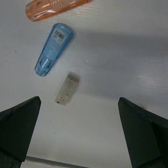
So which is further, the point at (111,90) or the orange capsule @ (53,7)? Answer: the point at (111,90)
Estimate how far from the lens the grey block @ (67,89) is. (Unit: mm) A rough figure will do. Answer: approximately 218 millimetres
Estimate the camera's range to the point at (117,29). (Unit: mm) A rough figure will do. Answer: approximately 173 millimetres
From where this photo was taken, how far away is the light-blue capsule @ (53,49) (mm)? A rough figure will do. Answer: approximately 185 millimetres
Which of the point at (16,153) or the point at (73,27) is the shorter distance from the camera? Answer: the point at (16,153)
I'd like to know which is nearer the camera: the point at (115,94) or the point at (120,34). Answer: the point at (120,34)
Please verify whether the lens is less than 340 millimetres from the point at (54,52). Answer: yes
